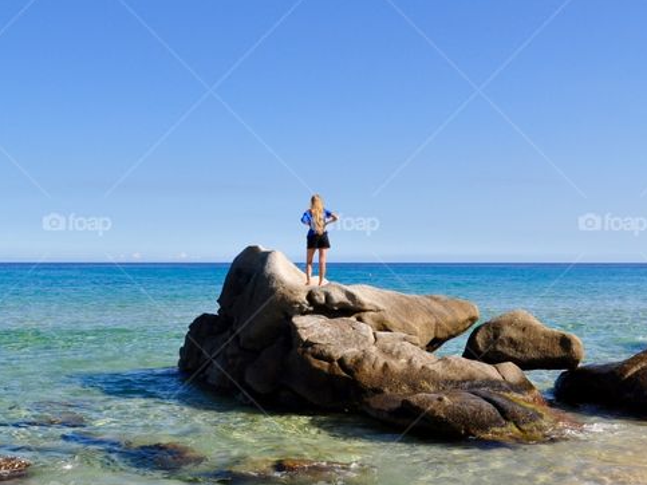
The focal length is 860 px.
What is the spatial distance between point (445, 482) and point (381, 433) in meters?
3.25

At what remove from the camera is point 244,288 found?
64.1 feet

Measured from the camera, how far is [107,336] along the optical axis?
30195 millimetres

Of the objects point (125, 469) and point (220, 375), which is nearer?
point (125, 469)

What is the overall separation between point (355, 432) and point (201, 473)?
355 centimetres

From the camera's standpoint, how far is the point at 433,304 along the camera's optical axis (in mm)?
19299

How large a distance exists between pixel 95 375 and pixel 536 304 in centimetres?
3655

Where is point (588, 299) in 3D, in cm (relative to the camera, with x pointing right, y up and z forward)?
(1752, -380, 5703)

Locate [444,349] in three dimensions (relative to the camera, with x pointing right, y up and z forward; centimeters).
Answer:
(383, -340, 2740)

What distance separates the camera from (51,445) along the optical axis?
12841 millimetres

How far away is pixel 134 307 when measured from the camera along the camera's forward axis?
155 feet

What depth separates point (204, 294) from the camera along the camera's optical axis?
69412 millimetres

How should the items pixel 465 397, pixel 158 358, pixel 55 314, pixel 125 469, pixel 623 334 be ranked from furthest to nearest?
1. pixel 55 314
2. pixel 623 334
3. pixel 158 358
4. pixel 465 397
5. pixel 125 469

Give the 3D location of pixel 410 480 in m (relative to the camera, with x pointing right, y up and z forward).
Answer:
(1.08, -2.96, 10.70)

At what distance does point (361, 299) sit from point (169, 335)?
49.9ft

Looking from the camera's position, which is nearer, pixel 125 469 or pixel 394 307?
pixel 125 469

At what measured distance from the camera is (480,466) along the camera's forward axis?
1135 centimetres

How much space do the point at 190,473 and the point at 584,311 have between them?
37.0 meters

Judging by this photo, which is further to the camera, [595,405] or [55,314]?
[55,314]

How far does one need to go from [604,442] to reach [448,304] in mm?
7060

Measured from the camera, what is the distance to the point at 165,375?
20779mm

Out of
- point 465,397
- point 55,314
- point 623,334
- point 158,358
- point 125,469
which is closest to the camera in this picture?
point 125,469

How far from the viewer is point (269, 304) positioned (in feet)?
57.7
